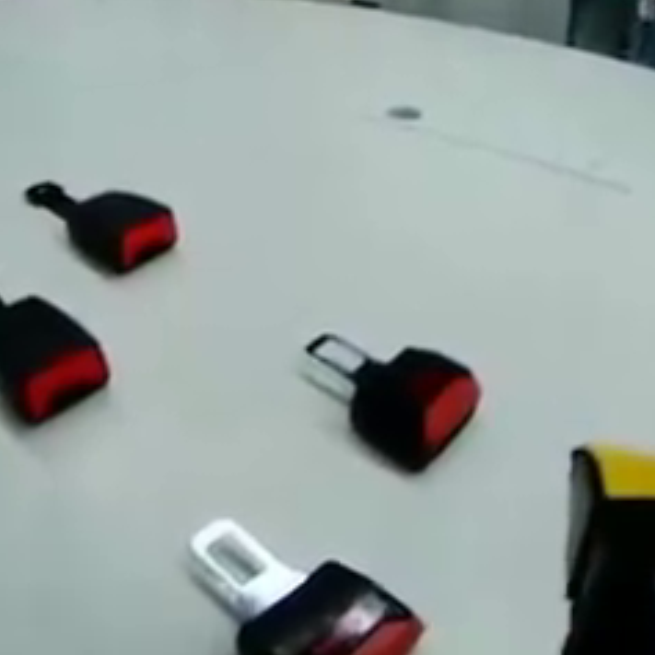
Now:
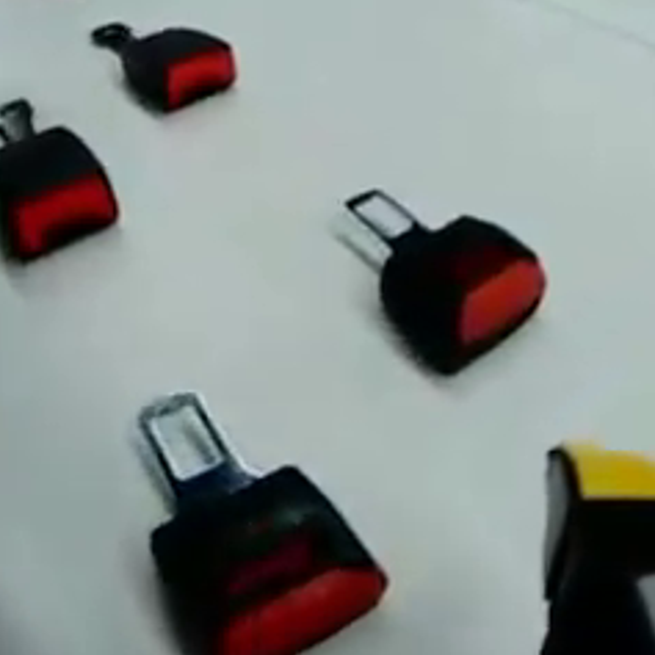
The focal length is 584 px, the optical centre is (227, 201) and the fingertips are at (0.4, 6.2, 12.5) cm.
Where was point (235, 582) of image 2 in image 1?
[314, 651]
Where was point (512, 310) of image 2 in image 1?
[459, 417]
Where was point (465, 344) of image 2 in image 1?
[429, 447]
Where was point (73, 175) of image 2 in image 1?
[65, 346]
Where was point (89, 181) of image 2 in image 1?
[82, 351]
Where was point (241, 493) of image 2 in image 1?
[301, 586]
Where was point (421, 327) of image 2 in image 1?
[390, 439]
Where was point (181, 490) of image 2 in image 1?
[241, 596]
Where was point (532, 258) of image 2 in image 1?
[467, 373]
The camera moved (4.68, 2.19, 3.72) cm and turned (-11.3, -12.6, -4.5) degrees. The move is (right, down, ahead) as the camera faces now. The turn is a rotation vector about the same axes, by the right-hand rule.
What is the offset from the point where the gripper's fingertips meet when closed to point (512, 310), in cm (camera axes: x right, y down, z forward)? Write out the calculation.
Same point in image 1: (459, 417)
Lens distortion: significant, but it mostly cancels in the depth
Corrected for the turn = (459, 417) rotated by (11.3, 12.6, 4.5) degrees = (590, 334)
Parallax in x = 590 - 512 = 78 px
Pixels from centre = 590 - 227 = 363 px
Depth = (focal length × move right - pixels from centre × move ahead) / parallax = (584 × 4.68 - 363 × 3.72) / 78 = (2733.12 - 1350.36) / 78 = 1382.76 / 78 = 17.7 cm
Right of the camera ≈ 9.6 cm
Down from the camera ≈ 3.7 cm
Offset = (right, down, depth) - fingertips = (9.6, 3.7, 17.7) - (0.4, 6.2, 12.5) = (9.2, -2.5, 5.2) cm
Is that point where the fingertips would close? no
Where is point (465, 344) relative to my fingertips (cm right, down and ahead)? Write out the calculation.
Same point in image 1: (429, 447)
Lens distortion: significant, but it mostly cancels in the depth
Corrected for the turn = (429, 447) rotated by (11.3, 12.6, 4.5) degrees = (550, 358)
Parallax in x = 550 - 465 = 85 px
Pixels from centre = 550 - 227 = 323 px
Depth = (focal length × move right - pixels from centre × move ahead) / parallax = (584 × 4.68 - 323 × 3.72) / 85 = (2733.12 - 1201.56) / 85 = 1531.56 / 85 = 18.0 cm
Right of the camera ≈ 8.0 cm
Down from the camera ≈ 4.8 cm
Offset = (right, down, depth) - fingertips = (8.0, 4.8, 18.0) - (0.4, 6.2, 12.5) = (7.6, -1.4, 5.5) cm
Is that point where the fingertips would close? no
